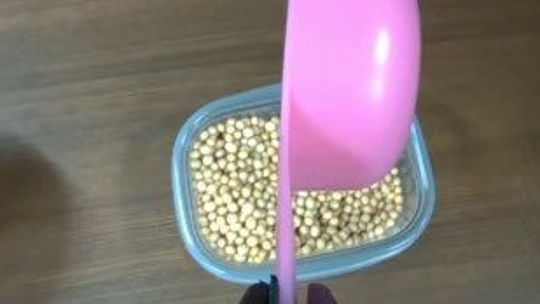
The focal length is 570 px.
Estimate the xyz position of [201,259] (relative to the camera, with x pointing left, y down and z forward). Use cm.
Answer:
(4.0, 6.4, 34.7)

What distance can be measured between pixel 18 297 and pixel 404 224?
0.27m

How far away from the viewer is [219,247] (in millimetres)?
356

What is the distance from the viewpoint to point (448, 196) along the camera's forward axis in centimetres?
42.5

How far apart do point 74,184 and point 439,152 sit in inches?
10.85

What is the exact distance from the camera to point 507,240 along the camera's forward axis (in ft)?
1.37

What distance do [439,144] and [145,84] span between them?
0.23m

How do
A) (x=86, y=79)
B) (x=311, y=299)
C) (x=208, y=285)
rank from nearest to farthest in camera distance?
1. (x=311, y=299)
2. (x=208, y=285)
3. (x=86, y=79)

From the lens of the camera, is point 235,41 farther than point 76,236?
Yes

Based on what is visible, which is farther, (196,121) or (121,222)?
(121,222)

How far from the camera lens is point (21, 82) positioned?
444 mm

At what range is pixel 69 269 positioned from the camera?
1.364ft

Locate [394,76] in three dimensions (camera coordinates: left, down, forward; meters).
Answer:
(-0.023, -0.014, 0.105)

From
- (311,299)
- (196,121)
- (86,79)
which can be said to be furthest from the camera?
(86,79)

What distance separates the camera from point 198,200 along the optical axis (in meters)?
0.36

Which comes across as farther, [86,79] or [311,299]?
[86,79]

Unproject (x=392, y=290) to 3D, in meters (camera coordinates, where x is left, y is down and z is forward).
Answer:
(-0.088, 0.099, 0.411)

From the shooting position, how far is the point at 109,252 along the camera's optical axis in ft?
1.37

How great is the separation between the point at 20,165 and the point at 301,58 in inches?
14.99

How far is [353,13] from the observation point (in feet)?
0.34

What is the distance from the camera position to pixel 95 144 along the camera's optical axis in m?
0.43

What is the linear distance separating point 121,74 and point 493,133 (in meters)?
0.29

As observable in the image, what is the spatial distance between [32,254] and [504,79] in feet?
1.25
